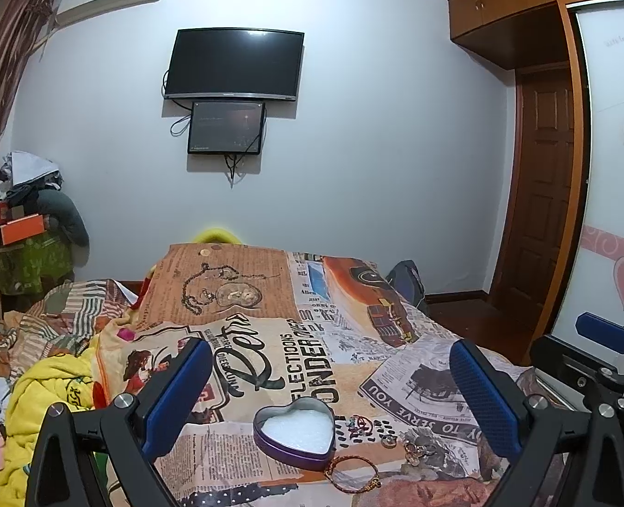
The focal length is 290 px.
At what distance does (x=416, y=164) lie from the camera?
5.578ft

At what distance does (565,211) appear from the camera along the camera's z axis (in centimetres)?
130.4

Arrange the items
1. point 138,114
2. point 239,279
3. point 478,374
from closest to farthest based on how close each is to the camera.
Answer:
1. point 478,374
2. point 239,279
3. point 138,114

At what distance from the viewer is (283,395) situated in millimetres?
378

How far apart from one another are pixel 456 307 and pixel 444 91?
1626 millimetres

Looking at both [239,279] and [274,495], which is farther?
[239,279]

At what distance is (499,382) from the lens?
7.3 cm

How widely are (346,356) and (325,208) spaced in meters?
1.271

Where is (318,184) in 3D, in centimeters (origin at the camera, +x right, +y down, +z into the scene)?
(3.2, -39.9, 160.8)

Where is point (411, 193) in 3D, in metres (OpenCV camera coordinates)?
(0.645, -0.395, 1.749)

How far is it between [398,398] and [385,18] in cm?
205.2

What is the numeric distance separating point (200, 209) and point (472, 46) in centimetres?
222.7

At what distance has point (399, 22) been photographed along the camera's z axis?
1375mm

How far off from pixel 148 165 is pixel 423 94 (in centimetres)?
174.7

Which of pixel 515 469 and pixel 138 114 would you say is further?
pixel 138 114

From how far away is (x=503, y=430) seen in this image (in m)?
0.059

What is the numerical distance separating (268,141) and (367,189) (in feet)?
2.161

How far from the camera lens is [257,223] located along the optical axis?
1603 mm

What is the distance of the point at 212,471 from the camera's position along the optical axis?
9.19 inches

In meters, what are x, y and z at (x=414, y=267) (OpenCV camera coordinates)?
(0.668, 0.090, 1.768)

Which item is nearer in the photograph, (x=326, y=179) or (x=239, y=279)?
(x=239, y=279)

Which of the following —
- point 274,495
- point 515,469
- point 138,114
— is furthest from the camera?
point 138,114

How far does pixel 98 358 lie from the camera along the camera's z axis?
0.434 m
